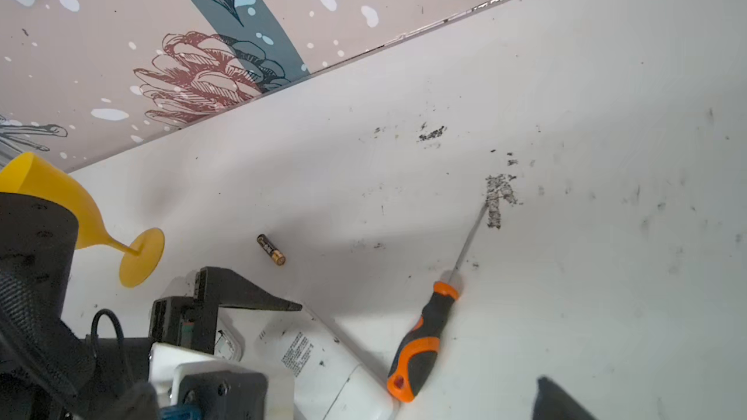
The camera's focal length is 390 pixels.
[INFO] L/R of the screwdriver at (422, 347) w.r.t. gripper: Right.
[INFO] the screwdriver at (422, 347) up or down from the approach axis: Down.
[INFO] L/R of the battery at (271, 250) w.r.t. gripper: Left.
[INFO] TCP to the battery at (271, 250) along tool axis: 25.9 centimeters.
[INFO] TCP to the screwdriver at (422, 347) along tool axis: 12.7 centimeters.
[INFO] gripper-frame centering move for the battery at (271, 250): Left: 7.1 centimeters, down: 15.1 centimeters.
